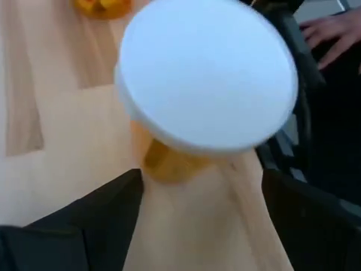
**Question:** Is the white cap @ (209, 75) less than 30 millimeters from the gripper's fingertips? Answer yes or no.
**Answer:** No

